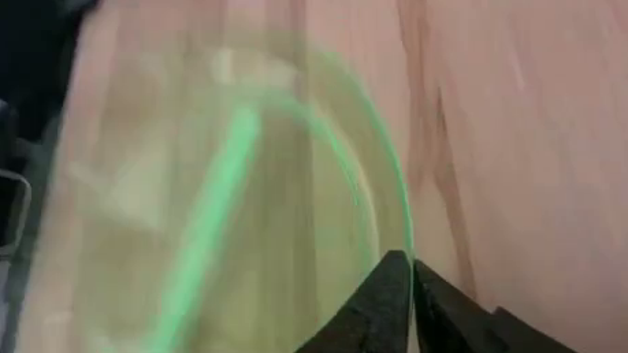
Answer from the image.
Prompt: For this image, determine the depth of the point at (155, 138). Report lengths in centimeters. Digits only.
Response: 20.9

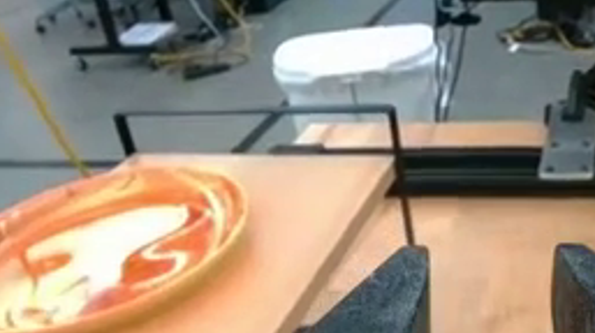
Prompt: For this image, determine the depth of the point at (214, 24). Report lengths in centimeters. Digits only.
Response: 449.8

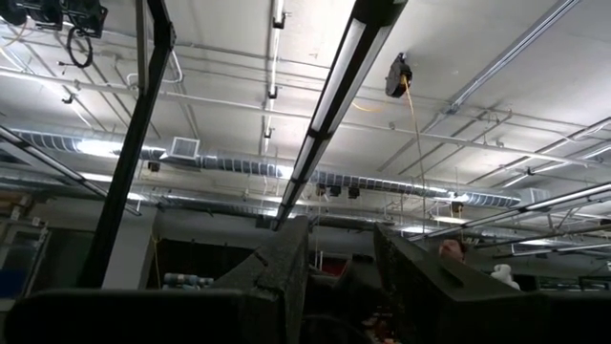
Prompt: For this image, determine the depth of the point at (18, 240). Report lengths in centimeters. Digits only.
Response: 379.4

